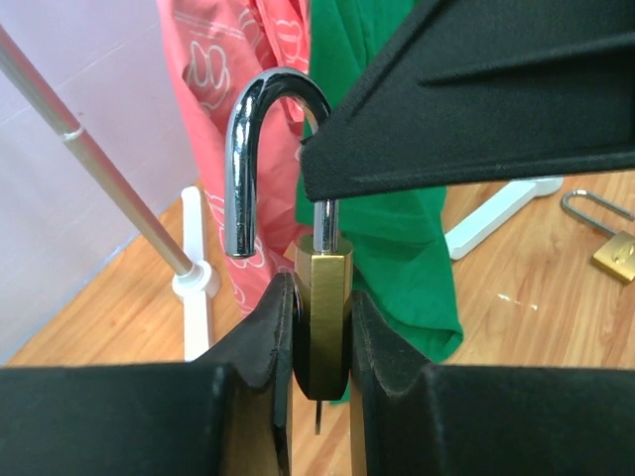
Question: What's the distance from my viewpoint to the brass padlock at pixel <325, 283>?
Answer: 109 mm

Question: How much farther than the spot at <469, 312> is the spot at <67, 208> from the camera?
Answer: 120 mm

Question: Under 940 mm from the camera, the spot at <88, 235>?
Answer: yes

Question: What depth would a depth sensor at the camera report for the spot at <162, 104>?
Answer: 648 mm

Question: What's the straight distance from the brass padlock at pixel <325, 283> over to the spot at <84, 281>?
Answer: 635 mm

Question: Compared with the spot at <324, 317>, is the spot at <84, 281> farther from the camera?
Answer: yes

